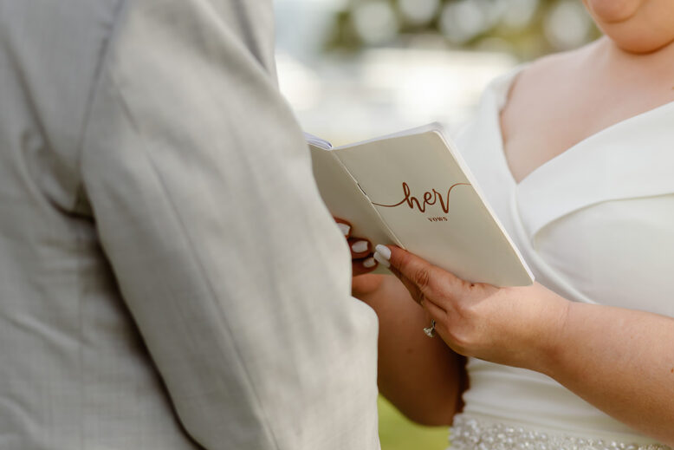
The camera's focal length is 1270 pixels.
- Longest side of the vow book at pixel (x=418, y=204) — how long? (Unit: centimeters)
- 17.1 cm.
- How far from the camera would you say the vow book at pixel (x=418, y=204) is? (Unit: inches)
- 32.3 in.
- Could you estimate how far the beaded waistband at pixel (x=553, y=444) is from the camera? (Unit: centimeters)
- 92.0 cm.
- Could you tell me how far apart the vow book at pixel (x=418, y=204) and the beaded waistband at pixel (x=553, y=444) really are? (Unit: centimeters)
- 21.7 cm.
